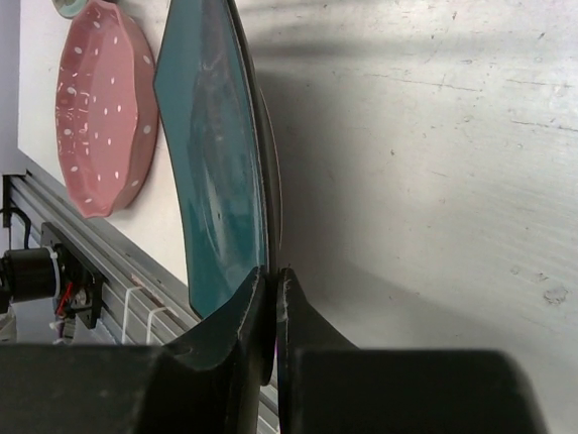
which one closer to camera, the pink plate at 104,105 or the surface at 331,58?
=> The surface at 331,58, I think.
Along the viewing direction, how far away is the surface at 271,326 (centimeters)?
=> Somewhere near 8.8 centimeters.
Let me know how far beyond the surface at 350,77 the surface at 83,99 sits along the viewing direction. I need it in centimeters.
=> 22.0 centimeters more distance.
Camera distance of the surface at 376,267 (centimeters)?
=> About 18.7 centimeters from the camera.
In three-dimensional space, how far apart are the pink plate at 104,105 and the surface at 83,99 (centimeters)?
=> Roughly 5.6 centimeters in a straight line.
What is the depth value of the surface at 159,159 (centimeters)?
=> Looks like 32.5 centimeters.
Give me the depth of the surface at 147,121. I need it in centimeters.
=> The depth is 31.1 centimeters.
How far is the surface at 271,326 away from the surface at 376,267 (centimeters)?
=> Around 10.9 centimeters.
